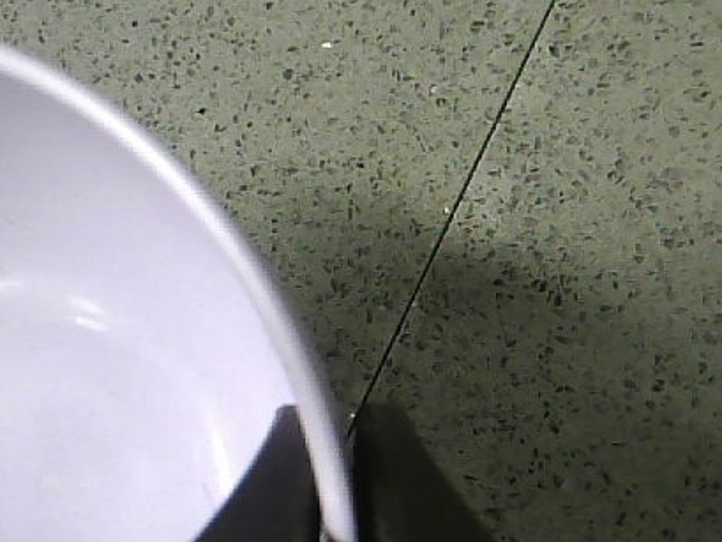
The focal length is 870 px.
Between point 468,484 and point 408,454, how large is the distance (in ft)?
0.440

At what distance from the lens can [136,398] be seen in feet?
0.503

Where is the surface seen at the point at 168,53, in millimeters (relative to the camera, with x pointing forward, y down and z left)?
(268, -67, 60)

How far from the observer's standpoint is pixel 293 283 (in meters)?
0.247

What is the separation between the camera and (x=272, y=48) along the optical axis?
26.3 centimetres

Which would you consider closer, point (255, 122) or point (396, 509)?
point (396, 509)

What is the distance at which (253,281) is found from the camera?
97mm

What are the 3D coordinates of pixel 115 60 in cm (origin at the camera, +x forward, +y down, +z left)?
(27.1, -6.6, 7.7)

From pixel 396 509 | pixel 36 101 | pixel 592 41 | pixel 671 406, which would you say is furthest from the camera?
pixel 592 41

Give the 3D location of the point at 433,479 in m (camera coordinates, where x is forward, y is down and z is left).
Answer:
(0.095, 0.023, -0.008)

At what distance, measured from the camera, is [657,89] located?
0.240 meters

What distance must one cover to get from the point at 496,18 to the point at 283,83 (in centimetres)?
6.5

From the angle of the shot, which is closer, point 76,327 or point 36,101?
point 36,101

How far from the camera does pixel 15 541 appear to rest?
0.158m

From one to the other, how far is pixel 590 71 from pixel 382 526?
0.617 ft

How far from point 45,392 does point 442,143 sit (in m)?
0.134

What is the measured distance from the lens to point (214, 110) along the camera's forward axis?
0.262 meters

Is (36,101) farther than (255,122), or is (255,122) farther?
(255,122)

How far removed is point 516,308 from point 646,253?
0.037 meters

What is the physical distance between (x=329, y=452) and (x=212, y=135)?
0.183 meters

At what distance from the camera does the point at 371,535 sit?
8.8 cm

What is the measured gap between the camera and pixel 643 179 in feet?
0.775

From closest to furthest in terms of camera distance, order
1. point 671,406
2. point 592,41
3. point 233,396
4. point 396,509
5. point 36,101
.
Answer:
1. point 396,509
2. point 36,101
3. point 233,396
4. point 671,406
5. point 592,41
